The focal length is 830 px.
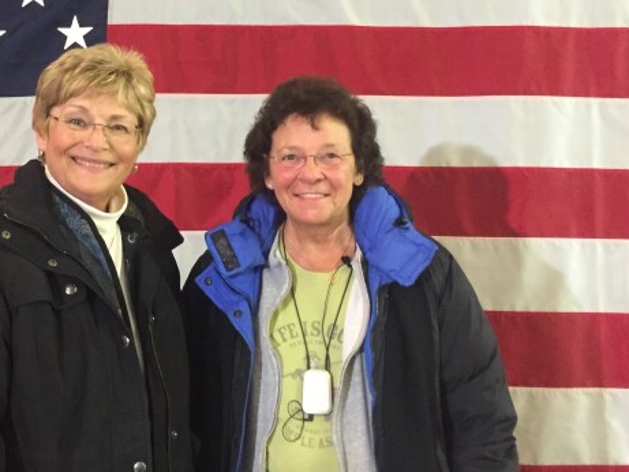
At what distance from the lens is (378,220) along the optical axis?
5.75 feet

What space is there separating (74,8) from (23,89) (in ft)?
0.96

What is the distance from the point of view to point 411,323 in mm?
1724

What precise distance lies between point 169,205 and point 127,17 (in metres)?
0.60

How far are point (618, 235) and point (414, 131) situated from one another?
700mm

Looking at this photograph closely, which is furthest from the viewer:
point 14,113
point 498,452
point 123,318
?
point 14,113

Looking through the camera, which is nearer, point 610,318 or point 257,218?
point 257,218

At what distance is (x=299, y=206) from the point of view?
66.7 inches

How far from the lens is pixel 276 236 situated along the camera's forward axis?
5.93 ft

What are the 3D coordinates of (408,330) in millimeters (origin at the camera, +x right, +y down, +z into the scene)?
(188, 193, 1722)

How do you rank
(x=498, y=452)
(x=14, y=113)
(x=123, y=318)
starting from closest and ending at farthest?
(x=123, y=318) → (x=498, y=452) → (x=14, y=113)

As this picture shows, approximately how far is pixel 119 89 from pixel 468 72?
4.65 feet

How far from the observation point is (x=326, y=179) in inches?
67.3

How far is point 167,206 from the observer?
2.53 meters

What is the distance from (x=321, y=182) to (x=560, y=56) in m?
1.27

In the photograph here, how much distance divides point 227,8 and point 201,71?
0.69ft

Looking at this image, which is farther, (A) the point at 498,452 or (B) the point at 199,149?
(B) the point at 199,149

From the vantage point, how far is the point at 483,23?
2.63 meters

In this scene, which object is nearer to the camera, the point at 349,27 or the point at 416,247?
the point at 416,247

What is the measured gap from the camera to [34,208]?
4.64 feet

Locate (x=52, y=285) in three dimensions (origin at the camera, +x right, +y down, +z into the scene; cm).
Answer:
(-46, 9, 140)

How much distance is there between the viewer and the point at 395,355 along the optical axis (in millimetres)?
1709

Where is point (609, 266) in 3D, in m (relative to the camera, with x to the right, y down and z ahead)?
(0.89, 0.09, 2.67)
